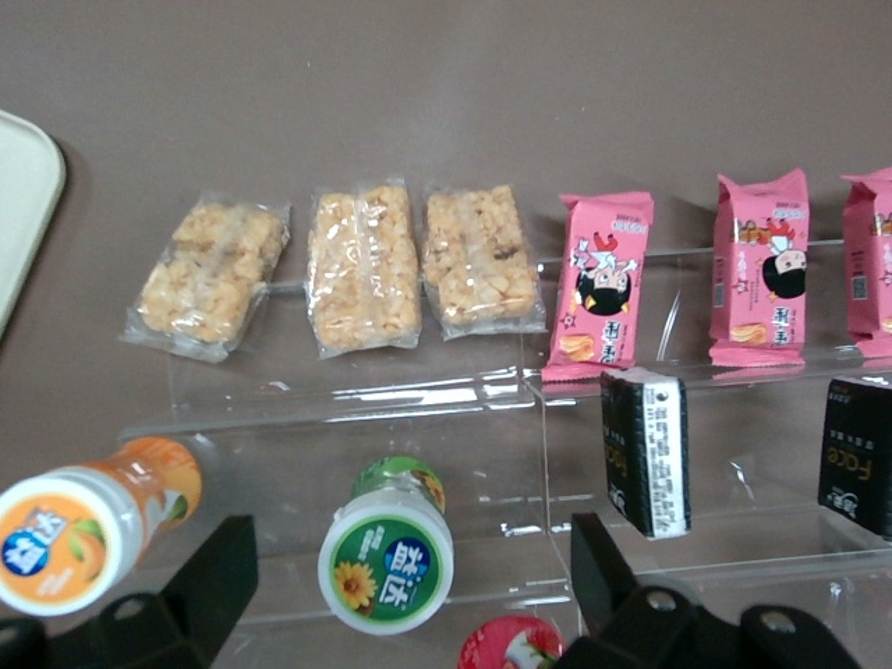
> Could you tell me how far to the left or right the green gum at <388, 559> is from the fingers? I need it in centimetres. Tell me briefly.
For the green gum at <388, 559>: 1.6 centimetres to the left.
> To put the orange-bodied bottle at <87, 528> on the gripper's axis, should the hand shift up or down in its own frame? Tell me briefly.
Move the gripper down.
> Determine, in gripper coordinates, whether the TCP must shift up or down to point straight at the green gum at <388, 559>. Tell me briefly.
Shift down.
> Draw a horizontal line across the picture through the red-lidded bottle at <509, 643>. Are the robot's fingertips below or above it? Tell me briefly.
In the picture, the robot's fingertips are above the red-lidded bottle at <509, 643>.
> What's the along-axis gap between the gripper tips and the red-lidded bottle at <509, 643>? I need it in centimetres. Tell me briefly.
5.6 centimetres along the approach axis.
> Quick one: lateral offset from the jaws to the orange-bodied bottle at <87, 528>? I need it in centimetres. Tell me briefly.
Should be 13.2 centimetres to the left.
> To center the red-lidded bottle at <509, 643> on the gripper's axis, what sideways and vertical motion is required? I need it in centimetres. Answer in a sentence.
Move the gripper 3.3 centimetres to the right and 8.2 centimetres down.
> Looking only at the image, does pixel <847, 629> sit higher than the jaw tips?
No.
